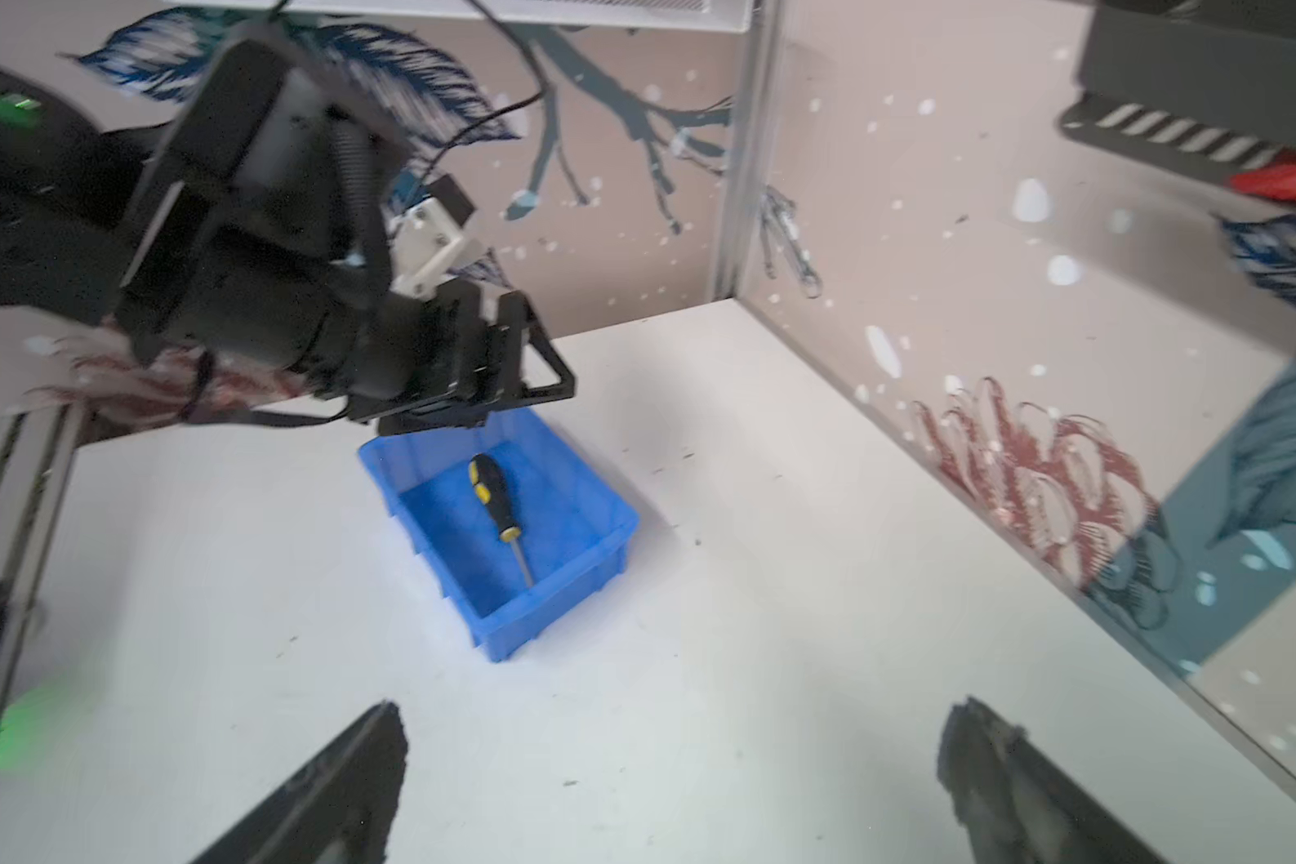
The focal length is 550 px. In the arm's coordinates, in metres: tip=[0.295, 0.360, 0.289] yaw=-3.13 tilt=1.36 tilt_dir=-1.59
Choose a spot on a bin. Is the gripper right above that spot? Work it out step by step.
Bin: at (555, 607)
Spot straight below the gripper: below the image
Error right in the image ≈ -0.051 m
Error up in the image ≈ 0.183 m
Image right, in the arm's axes = (cos(yaw), sin(yaw)) = (cos(-3.13), sin(-3.13)) = (-1.000, -0.012)
Image up, in the arm's axes = (-sin(yaw), cos(yaw)) = (0.012, -1.000)
Move = error right × image right + error up × image up = -0.051 × (-1.000, -0.012) + 0.183 × (0.012, -1.000) = (0.053, -0.182) m
New position = tip + move = (0.295, 0.360) + (0.053, -0.182) = (0.348, 0.178) m
Distance to move = √(0.053² + (-0.182)²) = 0.190 m
Lined up (within 0.02 m)? 0.190 ≥ 0.02, so no
